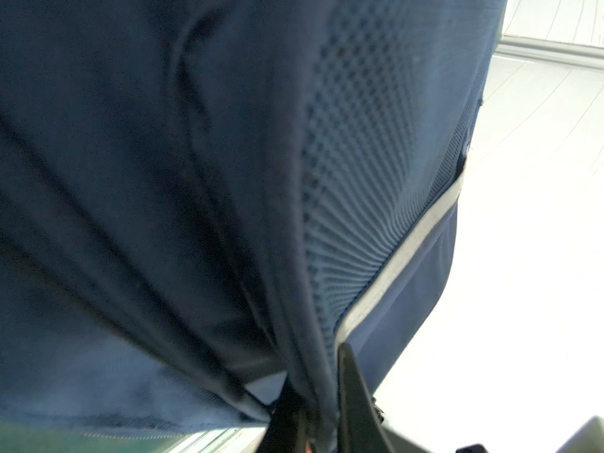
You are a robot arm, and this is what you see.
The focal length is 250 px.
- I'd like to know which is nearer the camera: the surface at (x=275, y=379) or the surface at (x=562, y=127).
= surface at (x=275, y=379)
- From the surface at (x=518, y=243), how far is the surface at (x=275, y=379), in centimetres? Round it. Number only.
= 66
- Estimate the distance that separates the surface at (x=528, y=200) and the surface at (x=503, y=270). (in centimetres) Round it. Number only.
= 16
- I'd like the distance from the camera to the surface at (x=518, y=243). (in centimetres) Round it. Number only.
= 54
